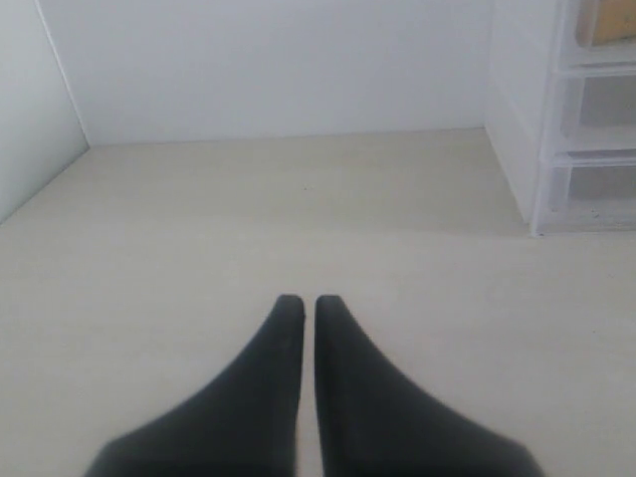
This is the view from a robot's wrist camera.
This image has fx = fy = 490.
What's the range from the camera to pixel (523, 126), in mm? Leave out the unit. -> 452
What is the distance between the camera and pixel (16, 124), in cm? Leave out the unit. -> 58.9
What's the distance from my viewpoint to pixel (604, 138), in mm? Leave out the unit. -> 403
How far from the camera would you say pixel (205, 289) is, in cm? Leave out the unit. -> 42.0
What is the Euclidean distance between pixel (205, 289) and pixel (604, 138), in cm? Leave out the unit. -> 35.1
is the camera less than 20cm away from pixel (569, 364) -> no
